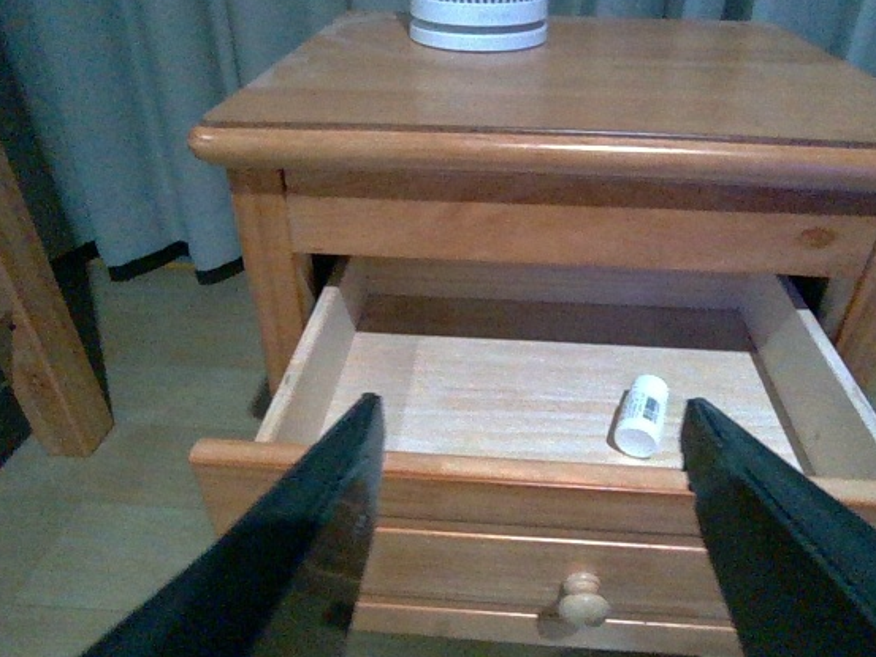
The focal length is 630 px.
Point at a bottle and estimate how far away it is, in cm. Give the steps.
Location: (642, 417)
Endpoints: (618, 411), (663, 421)
Span in the image = sqrt((663 - 618)^2 + (421 - 411)^2) = 46 px
Actual span ≈ 3.0 cm
Depth = focal length * actual span / span in the image = 630 * 3.0 / 46 = 41.1 cm
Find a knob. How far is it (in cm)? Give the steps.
Location: (582, 597)
Endpoints: (556, 612), (598, 593)
Span in the image = sqrt((598 - 556)^2 + (612 - 593)^2) = 46 px
Actual span ≈ 2.2 cm
Depth = focal length * actual span / span in the image = 630 * 2.2 / 46 = 30.1 cm
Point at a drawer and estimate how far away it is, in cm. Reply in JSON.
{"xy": [476, 493], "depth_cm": 28.5}
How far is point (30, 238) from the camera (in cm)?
64.5
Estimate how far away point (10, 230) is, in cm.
61.8
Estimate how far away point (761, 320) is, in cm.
51.2
